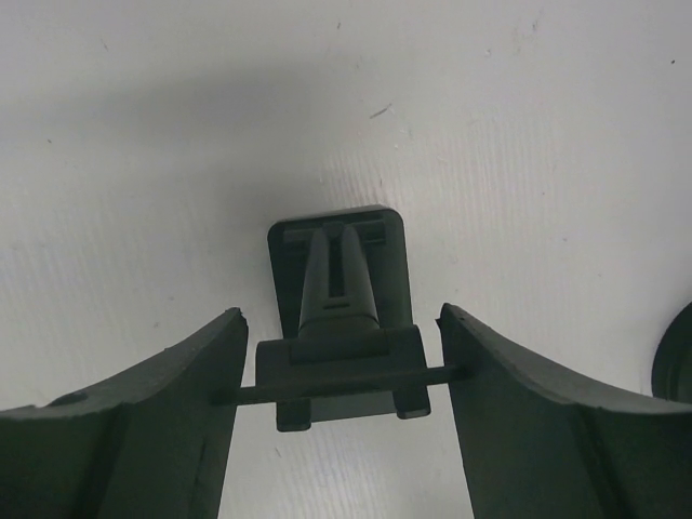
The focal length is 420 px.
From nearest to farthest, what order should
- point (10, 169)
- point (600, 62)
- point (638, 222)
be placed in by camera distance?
1. point (10, 169)
2. point (600, 62)
3. point (638, 222)

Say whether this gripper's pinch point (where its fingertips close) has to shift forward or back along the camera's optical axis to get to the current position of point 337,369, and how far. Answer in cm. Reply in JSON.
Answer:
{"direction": "back", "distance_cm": 3.1}

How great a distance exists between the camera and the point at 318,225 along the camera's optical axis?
20.9 cm

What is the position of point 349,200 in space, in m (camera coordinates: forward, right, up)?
(0.224, 0.001, 0.034)

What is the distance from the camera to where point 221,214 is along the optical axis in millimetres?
216

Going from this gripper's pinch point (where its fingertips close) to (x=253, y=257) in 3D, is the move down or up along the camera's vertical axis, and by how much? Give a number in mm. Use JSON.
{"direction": "up", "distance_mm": 22}

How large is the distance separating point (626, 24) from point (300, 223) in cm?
21.0

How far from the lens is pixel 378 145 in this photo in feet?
0.725

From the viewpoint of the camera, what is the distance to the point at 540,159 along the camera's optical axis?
236 mm

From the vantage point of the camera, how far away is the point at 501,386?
91mm

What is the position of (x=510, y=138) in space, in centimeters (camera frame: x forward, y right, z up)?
(23.1, 9.0, 7.0)

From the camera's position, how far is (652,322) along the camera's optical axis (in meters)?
0.268

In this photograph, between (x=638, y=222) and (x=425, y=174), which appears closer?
(x=425, y=174)

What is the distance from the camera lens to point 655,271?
0.261 metres

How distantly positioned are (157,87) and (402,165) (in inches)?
5.01

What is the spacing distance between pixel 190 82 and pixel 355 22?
86mm

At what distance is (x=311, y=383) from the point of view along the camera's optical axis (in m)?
0.108

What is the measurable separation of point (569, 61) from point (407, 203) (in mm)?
119

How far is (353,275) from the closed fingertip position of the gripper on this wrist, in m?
0.017

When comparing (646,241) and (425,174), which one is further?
(646,241)

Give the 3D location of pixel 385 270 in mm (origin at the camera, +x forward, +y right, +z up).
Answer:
(214, 19, -3)

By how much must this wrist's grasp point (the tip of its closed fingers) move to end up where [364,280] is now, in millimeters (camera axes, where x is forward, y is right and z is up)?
(7, 8, 12)

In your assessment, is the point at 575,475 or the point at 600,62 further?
the point at 600,62

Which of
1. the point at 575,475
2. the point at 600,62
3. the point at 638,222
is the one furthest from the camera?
the point at 638,222

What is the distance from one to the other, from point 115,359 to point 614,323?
0.967 feet

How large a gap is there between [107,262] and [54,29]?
10.8cm

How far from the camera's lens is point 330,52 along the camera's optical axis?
0.686 feet
